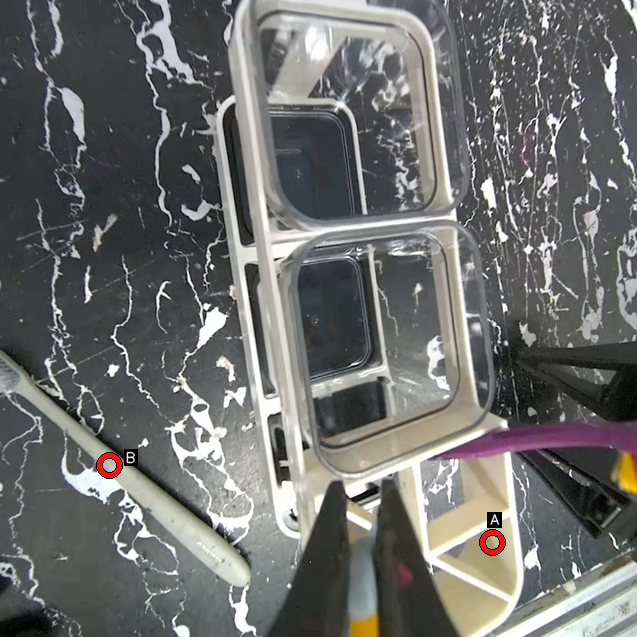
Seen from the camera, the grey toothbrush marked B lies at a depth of 8.2 in.
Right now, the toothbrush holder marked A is 3.5 in from the gripper tips.
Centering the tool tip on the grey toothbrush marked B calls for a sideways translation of 5.4 in left.
